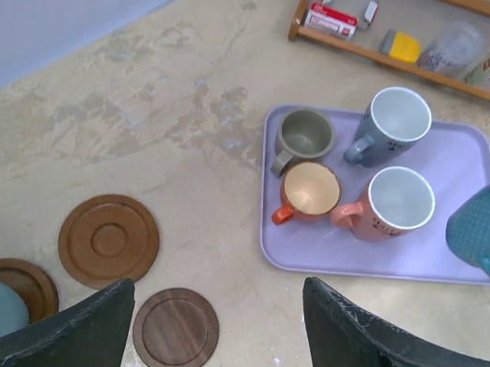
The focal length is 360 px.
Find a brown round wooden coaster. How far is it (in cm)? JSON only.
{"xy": [175, 324], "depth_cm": 38.6}
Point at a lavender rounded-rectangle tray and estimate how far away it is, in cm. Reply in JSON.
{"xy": [452, 156], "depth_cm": 48.6}
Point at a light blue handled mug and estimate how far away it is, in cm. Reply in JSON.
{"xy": [489, 229], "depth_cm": 28.6}
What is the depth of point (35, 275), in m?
0.383
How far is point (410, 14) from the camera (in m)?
0.560
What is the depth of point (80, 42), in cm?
49.2
